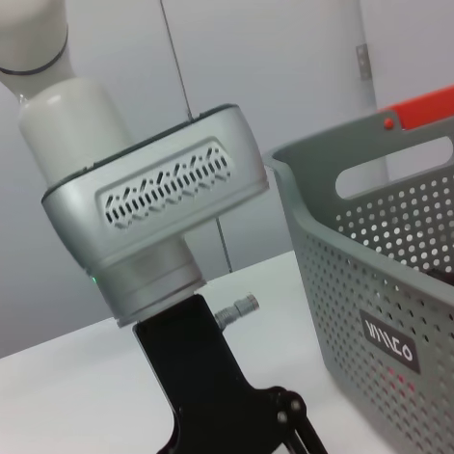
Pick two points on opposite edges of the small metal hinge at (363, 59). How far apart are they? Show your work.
Real span ≈ 4.4 cm
Edge pixels: (361, 45), (367, 80)
Span in pixels = √((367 - 361)² + (80 - 45)²) = 36 px
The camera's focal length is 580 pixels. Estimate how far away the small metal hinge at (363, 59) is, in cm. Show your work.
Depth = focal length × real span / span in pixels = 580 × 4.4 / 36 = 70.9 cm
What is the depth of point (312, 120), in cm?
78.6
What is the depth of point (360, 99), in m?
0.777
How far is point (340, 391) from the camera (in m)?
0.471
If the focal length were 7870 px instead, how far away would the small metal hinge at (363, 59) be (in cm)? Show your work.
Depth = focal length × real span / span in pixels = 7870 × 4.4 / 36 = 961.9 cm
